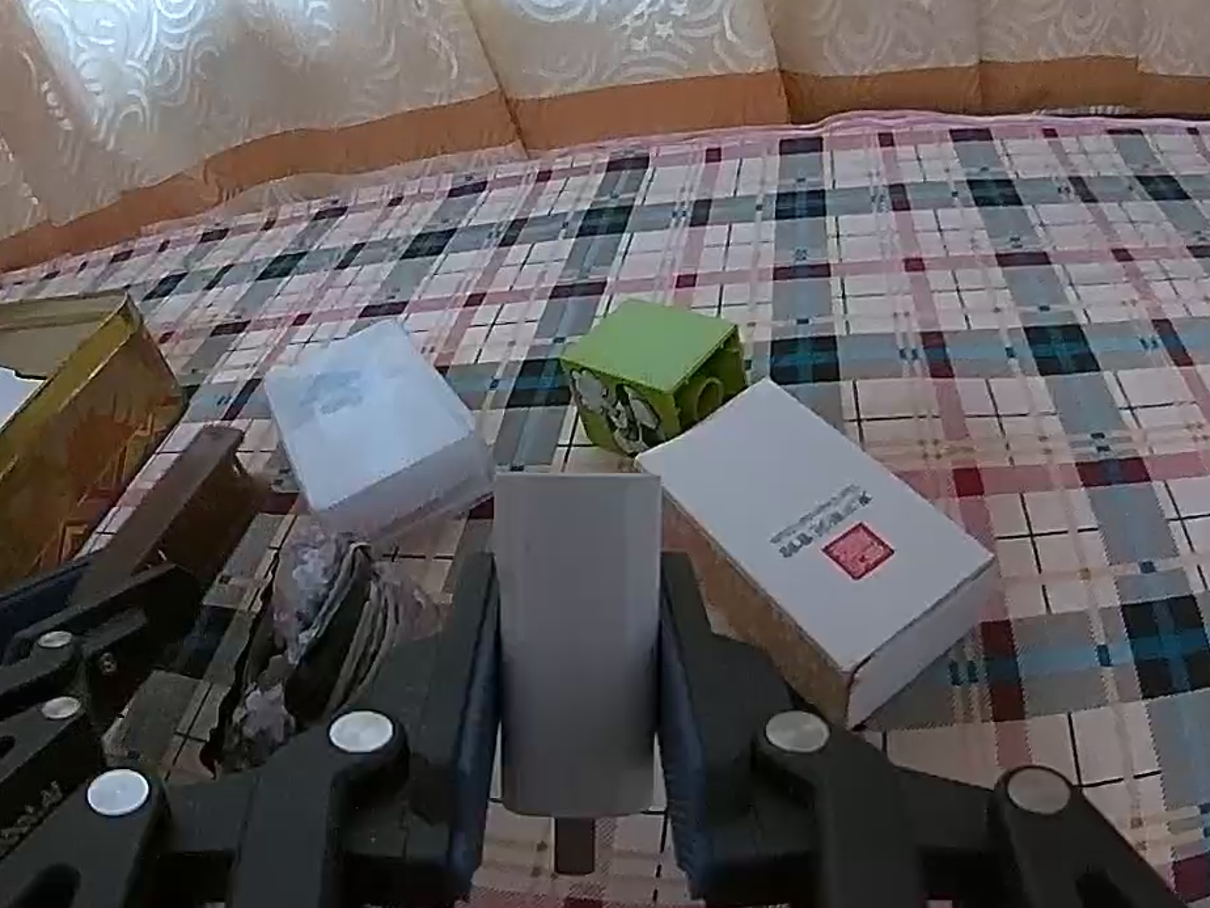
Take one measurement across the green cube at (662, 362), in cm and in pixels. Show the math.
True span ≈ 4.8 cm
Edge pixels: (578, 405), (735, 326)
Span in the image = sqrt((735 - 578)^2 + (405 - 326)^2) = 176 px
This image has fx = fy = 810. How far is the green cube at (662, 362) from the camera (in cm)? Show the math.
Depth = focal length * true span / span in the image = 810 * 4.8 / 176 = 22.1 cm
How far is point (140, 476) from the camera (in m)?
0.273
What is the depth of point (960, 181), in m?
0.309
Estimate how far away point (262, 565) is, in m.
0.221
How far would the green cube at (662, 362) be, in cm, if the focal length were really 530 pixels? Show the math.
Depth = focal length * true span / span in the image = 530 * 4.8 / 176 = 14.5 cm
